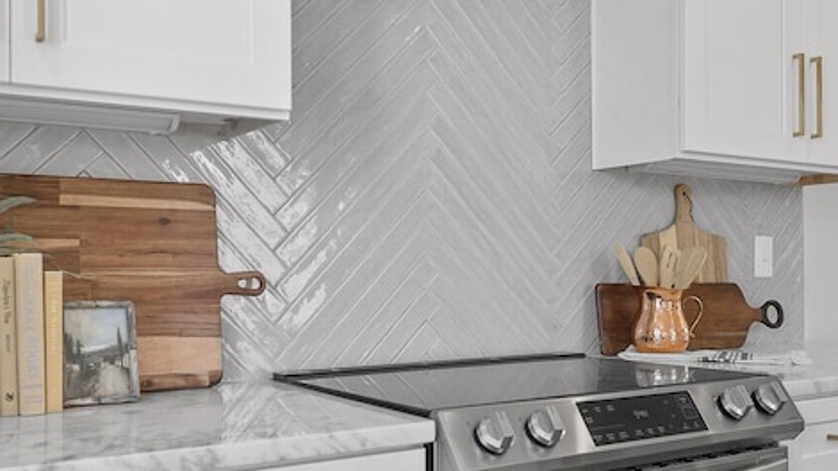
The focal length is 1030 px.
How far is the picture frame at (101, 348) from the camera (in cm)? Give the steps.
Endpoints: (101, 300), (101, 406)
Physical size ≈ 17.6 cm
Size in pixels = 406 - 300 = 106 px
Distance = focal length · physical size / size in pixels = 1030 · 17.6 / 106 = 171.0 cm
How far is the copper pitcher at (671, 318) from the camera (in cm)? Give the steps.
Endpoints: (635, 322), (698, 322)
Physical size ≈ 15.8 cm
Size in pixels = 698 - 635 = 63 px
Distance = focal length · physical size / size in pixels = 1030 · 15.8 / 63 = 258.3 cm
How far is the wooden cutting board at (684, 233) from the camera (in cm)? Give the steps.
Endpoints: (648, 232), (726, 281)
Physical size ≈ 25.1 cm
Size in pixels = √((726 - 648)² + (281 - 232)²) = 92 px
Distance = focal length · physical size / size in pixels = 1030 · 25.1 / 92 = 281.0 cm
